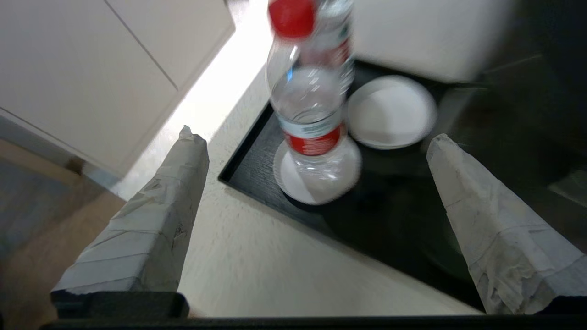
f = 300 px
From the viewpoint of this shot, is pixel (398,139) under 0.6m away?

yes

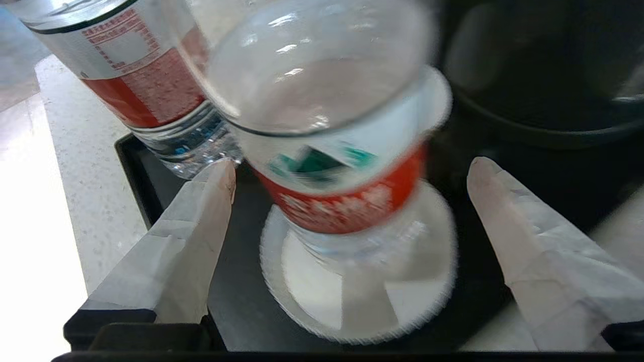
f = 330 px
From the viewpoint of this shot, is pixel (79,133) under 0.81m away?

yes

